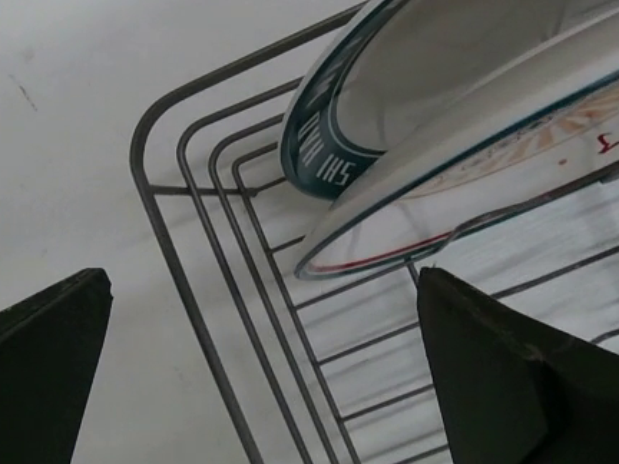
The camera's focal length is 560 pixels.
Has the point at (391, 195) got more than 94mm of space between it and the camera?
Yes.
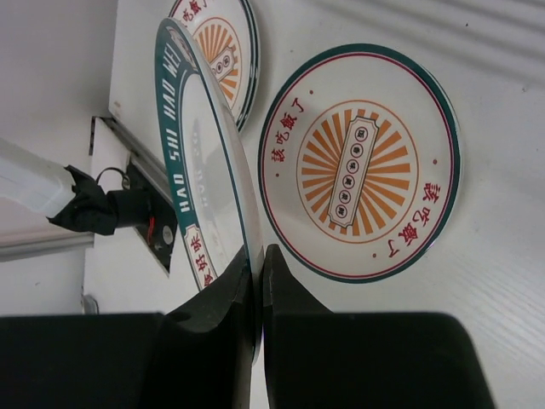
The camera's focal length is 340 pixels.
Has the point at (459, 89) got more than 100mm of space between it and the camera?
Yes.
